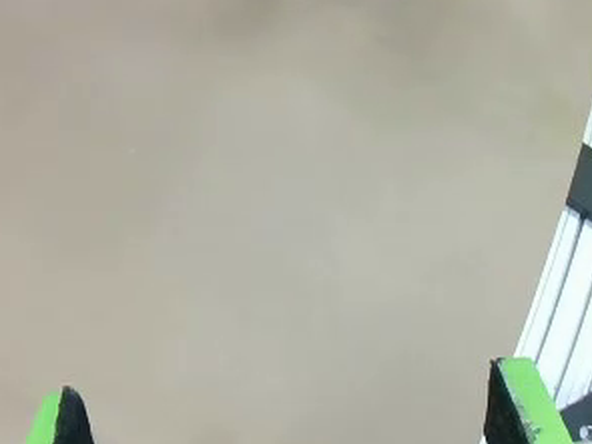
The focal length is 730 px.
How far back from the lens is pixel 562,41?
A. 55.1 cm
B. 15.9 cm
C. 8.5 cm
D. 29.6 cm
A. 55.1 cm
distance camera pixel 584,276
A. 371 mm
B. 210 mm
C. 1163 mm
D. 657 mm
D. 657 mm
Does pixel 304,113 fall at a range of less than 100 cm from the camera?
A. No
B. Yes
B. Yes
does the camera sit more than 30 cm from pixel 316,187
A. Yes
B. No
A. Yes
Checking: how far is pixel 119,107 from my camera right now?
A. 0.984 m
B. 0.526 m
B. 0.526 m
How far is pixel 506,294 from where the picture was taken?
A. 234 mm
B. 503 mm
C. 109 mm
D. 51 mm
B. 503 mm
